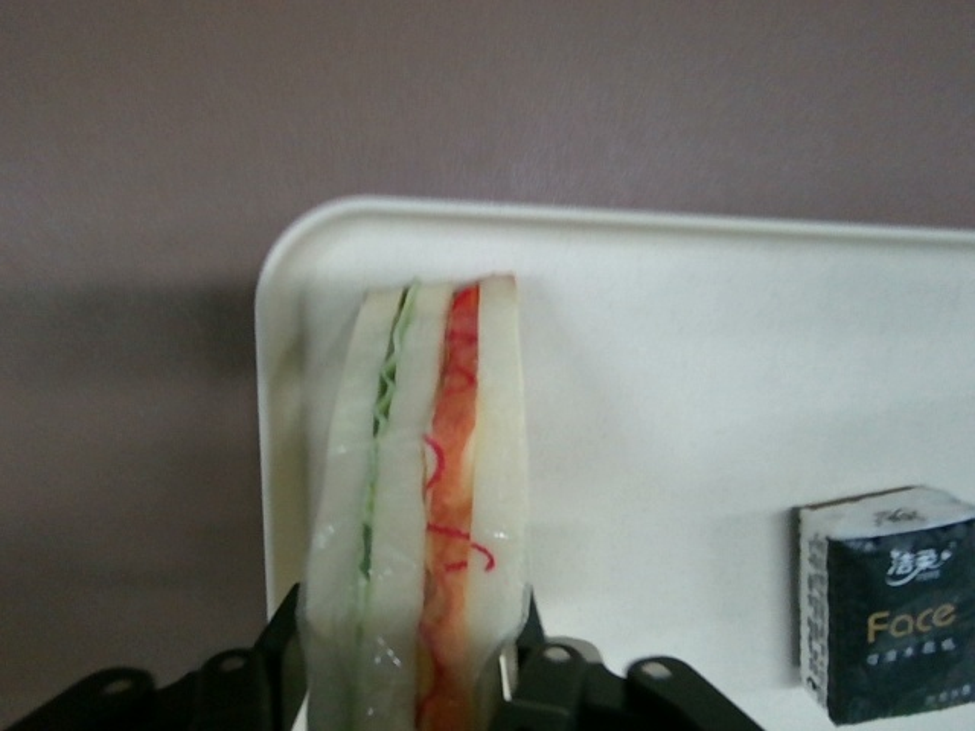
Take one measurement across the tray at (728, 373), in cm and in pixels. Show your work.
Actual size ≈ 15.1 cm
Edge pixels: (601, 647), (626, 214)
Size in pixels = √((626 − 601)² + (647 − 214)²) = 434 px
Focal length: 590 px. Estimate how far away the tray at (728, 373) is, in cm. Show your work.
Depth = focal length × actual size / size in pixels = 590 × 15.1 / 434 = 20.5 cm
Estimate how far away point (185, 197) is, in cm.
17.6
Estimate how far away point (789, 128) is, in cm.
18.6
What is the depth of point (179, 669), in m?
0.205
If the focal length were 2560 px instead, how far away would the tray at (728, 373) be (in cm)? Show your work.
Depth = focal length × actual size / size in pixels = 2560 × 15.1 / 434 = 89.1 cm
